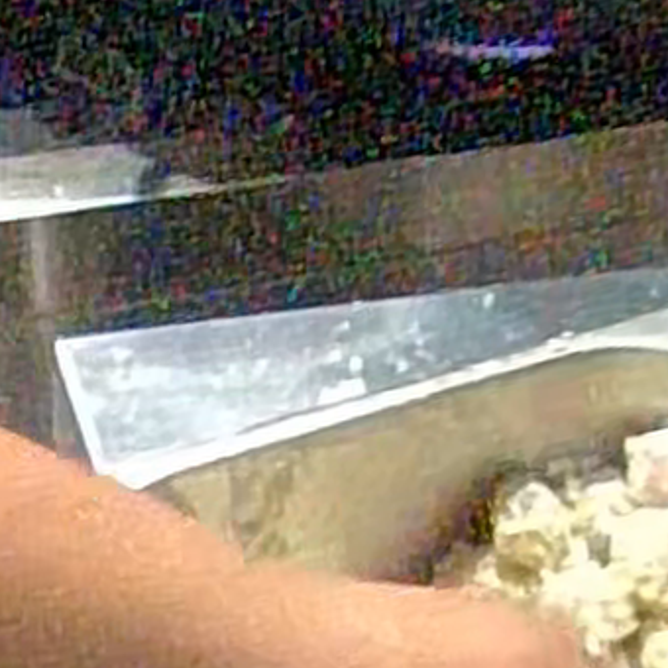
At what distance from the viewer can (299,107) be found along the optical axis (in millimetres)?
751

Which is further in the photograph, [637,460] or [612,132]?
[612,132]

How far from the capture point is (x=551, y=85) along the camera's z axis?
776 mm

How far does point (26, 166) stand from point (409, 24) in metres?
0.198

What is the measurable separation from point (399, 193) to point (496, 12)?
0.113 metres

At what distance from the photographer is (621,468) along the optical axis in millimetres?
512

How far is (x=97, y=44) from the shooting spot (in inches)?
30.56

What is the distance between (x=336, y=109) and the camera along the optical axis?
0.756m

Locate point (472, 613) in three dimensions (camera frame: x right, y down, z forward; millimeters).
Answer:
(28, 57, 335)

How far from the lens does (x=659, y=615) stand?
481mm

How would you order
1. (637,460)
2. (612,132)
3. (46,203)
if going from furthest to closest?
(612,132) > (46,203) > (637,460)

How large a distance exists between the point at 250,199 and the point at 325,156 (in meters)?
0.043

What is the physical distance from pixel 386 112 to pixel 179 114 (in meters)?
0.103

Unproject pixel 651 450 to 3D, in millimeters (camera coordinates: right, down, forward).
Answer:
(97, 35, 499)

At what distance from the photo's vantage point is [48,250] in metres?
0.750

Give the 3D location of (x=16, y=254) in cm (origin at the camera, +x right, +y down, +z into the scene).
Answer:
(-15.5, -3.8, 74.6)

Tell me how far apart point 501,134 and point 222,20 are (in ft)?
0.516

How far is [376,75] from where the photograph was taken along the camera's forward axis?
0.745m

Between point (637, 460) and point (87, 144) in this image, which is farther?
point (87, 144)

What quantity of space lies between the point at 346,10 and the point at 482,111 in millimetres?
100

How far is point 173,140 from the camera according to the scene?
0.767 metres

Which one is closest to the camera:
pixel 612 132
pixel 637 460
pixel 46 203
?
pixel 637 460

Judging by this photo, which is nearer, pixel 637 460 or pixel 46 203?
pixel 637 460
